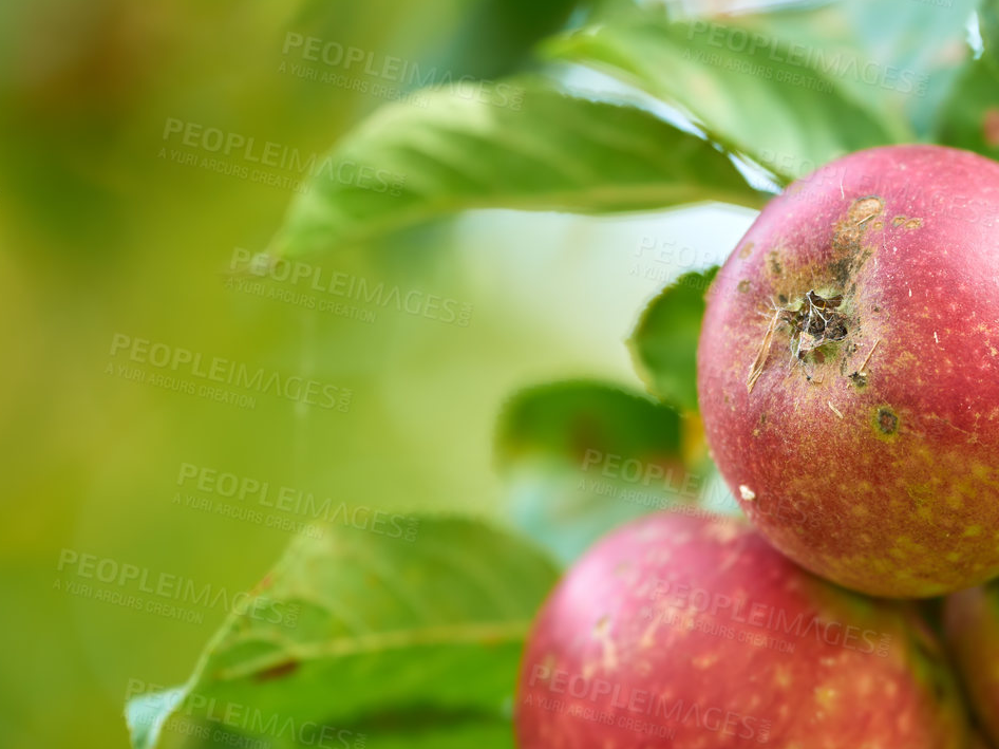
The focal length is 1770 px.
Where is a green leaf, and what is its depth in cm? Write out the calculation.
Location: (504, 164)
Edges: (300, 189), (728, 156)
Apparent size = sqrt((728 - 300)^2 + (189 - 156)^2) = 429 px
Physical size: about 7.1 cm
Depth = focal length * physical size / apparent size = 1770 * 7.1 / 429 = 29.3 cm
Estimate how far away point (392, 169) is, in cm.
29.2
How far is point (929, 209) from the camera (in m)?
0.235
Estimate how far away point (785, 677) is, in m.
0.264
